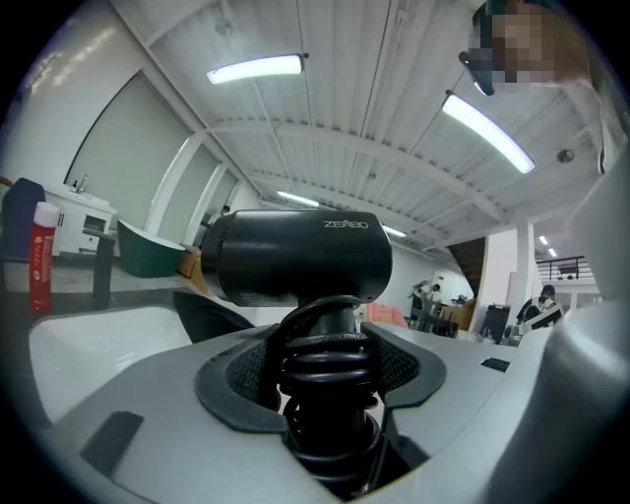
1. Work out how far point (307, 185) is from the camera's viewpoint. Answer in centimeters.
368.5 cm
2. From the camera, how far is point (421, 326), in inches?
122.3 in
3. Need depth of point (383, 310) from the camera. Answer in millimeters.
1983 mm
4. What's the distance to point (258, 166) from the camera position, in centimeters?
349.2 cm
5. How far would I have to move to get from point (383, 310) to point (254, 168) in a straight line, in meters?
4.479 m
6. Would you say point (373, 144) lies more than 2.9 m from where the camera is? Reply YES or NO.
NO
